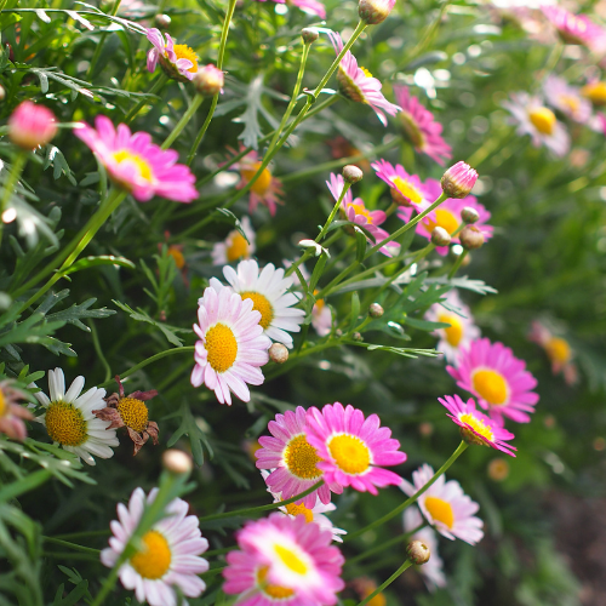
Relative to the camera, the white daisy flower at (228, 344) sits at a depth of twenty-eight centimetres.
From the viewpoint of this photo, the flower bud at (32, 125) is twenty-two centimetres away.
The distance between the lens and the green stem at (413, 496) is twenty-eight centimetres.
